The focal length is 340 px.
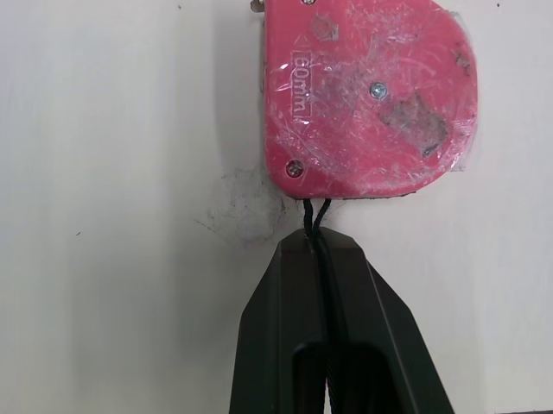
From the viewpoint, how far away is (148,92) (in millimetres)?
105

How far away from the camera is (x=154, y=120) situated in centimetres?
10.5

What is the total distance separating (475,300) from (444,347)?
0.70 inches

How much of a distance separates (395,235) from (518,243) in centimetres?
4.0

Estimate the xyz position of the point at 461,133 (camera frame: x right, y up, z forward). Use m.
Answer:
(0.049, 0.020, 0.092)

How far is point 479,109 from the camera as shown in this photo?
4.02 inches

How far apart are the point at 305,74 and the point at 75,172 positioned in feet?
0.249

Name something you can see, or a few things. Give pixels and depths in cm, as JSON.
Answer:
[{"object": "tape measure", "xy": [367, 96], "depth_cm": 8.5}]

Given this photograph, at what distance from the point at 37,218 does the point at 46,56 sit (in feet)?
0.166

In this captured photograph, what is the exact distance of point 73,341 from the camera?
0.103 metres

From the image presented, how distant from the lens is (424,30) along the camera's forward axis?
0.085 m

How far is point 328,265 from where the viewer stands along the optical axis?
7.4cm

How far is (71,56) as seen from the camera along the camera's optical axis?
10.5 cm

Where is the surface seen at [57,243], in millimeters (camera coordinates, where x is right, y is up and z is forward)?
(-69, -11, 104)

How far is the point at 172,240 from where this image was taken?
0.342ft
